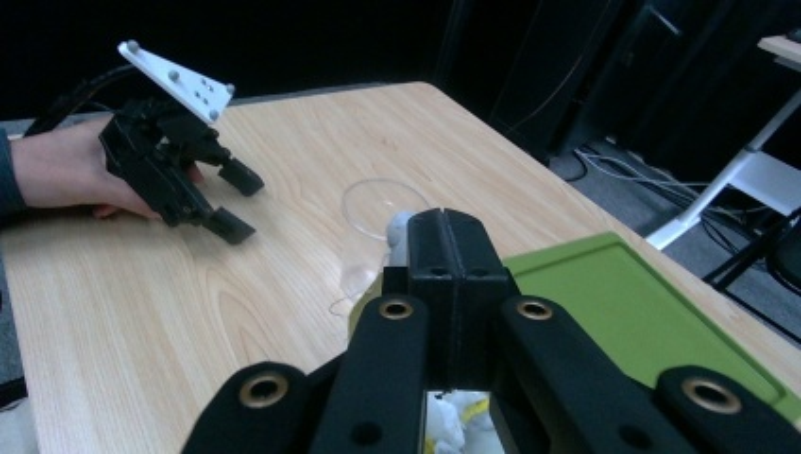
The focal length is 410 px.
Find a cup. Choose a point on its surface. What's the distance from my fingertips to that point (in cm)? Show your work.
Where the fingertips would meet: at (432, 250), depth ≈ 11.2 cm
Cup: at (382, 201), depth ≈ 35.0 cm
Forward = object depth − fingertip depth = 35.0 − 11.2 = 23.8 cm
Right of the fingertips ≈ -2.3 cm
Down from the fingertips ≈ -2.8 cm
Total distance = √(forward² + right² + down²) = √(23.8² + (-2.3)² + (-2.8)²) = 24.1 cm
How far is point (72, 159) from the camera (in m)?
0.312
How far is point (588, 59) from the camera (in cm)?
142.6
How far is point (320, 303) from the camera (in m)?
0.350
